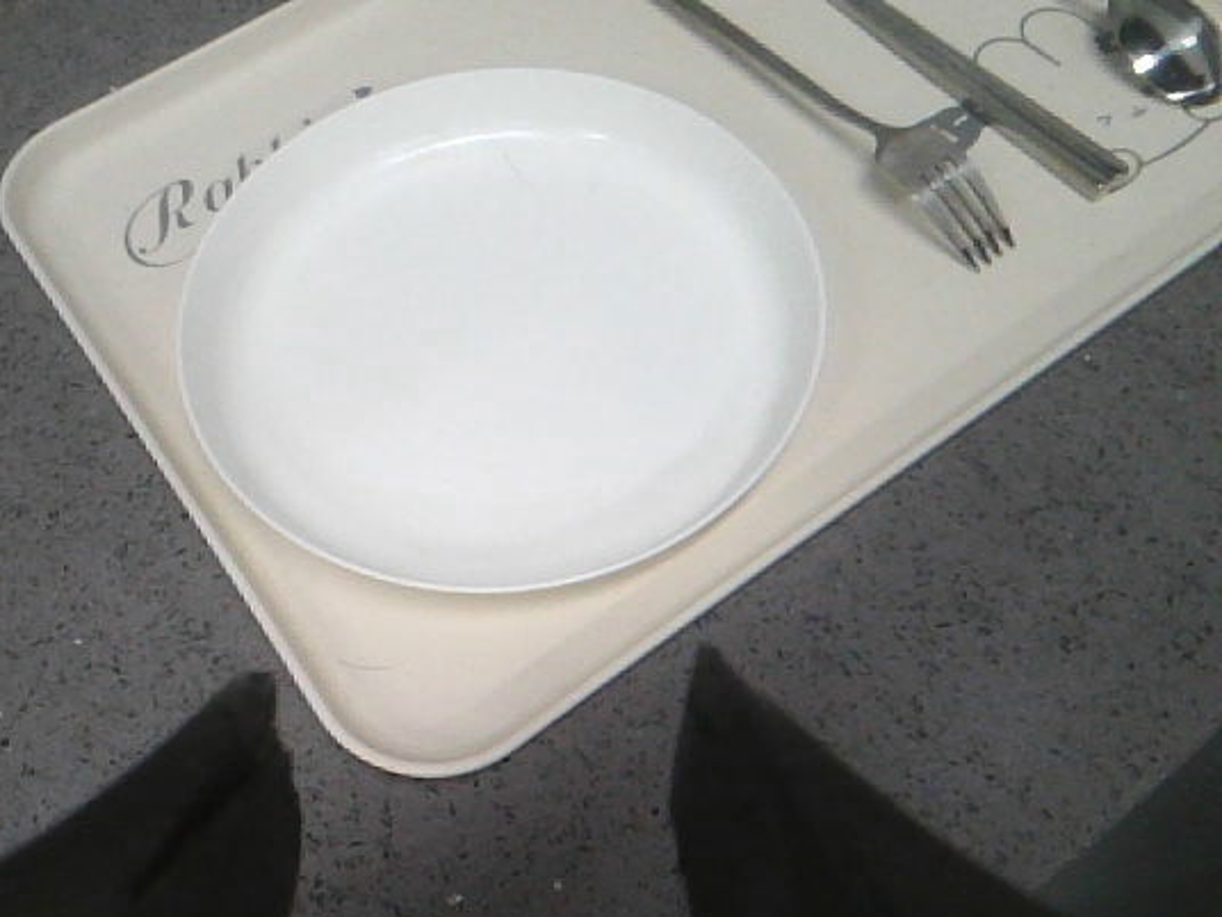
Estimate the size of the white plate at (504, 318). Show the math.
Real size ≈ 18.4 cm
Edge pixels: (181, 329), (821, 329)
Size in pixels = 821 − 181 = 640 px
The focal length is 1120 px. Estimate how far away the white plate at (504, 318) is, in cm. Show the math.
Distance from the camera = focal length × real size / size in pixels = 1120 × 18.4 / 640 = 32.2 cm
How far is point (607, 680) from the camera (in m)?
0.278
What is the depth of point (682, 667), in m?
0.284
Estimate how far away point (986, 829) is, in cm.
25.9
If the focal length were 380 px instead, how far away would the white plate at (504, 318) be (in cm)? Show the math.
Distance from the camera = focal length × real size / size in pixels = 380 × 18.4 / 640 = 10.9 cm
